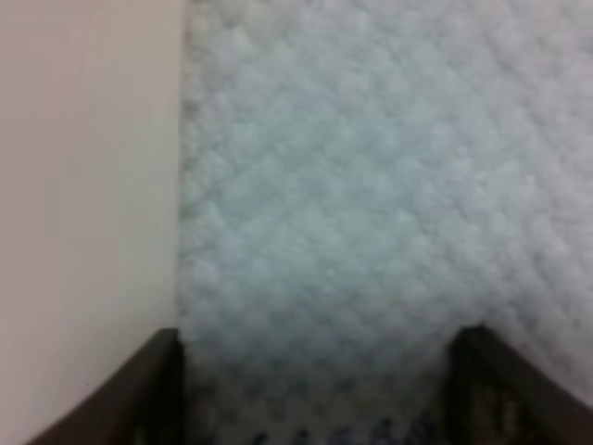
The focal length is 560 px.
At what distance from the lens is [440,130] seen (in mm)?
98

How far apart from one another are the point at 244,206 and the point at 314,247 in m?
0.01

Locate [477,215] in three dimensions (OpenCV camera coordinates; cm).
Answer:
(3.2, -0.2, 10.2)

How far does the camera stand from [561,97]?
9.7 centimetres

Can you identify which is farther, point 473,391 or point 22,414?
point 22,414

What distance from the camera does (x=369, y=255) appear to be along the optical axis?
10.3 cm

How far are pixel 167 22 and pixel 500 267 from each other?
0.07 m

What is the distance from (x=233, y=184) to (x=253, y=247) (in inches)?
0.48

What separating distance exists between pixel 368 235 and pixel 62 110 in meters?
0.06

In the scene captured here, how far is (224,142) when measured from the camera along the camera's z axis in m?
0.10

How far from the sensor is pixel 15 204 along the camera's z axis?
0.11m

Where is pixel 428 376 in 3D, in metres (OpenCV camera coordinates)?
(0.025, 0.029, 0.108)

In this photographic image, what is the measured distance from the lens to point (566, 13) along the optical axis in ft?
0.31

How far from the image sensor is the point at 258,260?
0.10 meters

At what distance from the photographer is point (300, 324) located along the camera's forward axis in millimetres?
106

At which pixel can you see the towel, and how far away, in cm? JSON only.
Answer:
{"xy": [370, 186], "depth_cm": 10.1}
